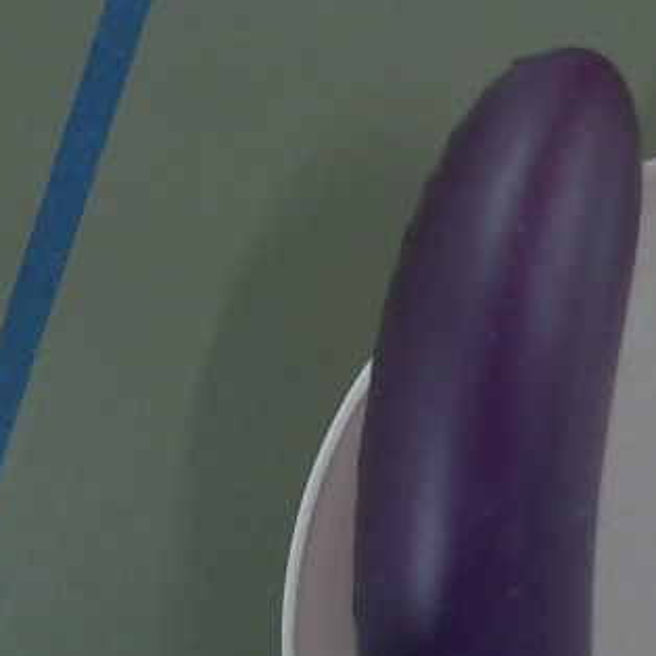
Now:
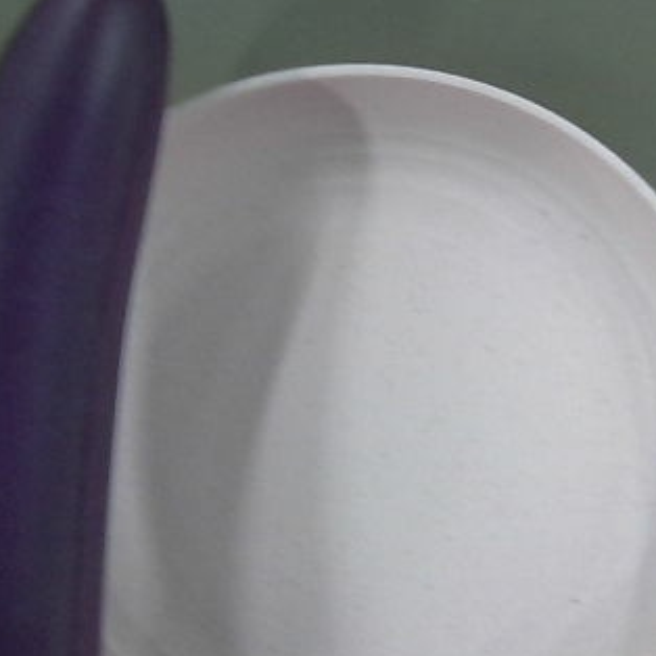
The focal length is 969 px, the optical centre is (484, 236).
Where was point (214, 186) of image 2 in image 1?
hidden
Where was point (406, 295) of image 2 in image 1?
out of view
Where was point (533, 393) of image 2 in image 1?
out of view
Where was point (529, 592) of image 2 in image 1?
out of view
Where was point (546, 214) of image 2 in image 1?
out of view
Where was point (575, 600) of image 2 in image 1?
out of view
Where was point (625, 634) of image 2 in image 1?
out of view
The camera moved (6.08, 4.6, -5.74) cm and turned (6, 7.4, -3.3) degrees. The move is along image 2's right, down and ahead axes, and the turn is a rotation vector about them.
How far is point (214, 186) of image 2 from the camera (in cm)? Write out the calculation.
Match in image 1: hidden, so can't triangulate
Depth by eye ≈ 25.5 cm
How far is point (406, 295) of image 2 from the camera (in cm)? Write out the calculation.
Match in image 1: out of view, so can't triangulate
Depth by eye ≈ 26.2 cm
